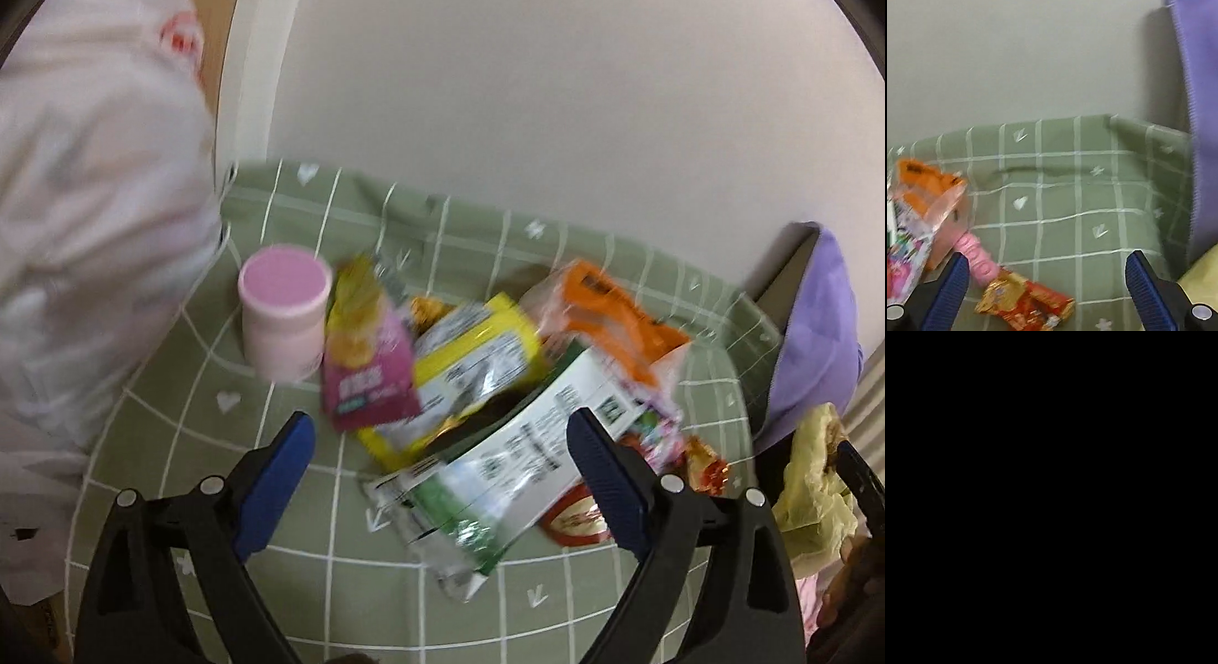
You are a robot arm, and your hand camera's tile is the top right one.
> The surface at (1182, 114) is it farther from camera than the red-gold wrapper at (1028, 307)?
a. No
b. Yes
b
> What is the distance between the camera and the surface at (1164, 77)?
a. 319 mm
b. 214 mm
a
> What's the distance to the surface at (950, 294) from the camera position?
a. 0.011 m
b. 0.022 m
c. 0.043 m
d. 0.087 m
d
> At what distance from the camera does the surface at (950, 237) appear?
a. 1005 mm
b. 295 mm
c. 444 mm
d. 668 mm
b
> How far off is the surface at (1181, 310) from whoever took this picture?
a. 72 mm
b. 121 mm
a
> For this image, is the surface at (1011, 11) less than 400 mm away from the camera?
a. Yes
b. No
a
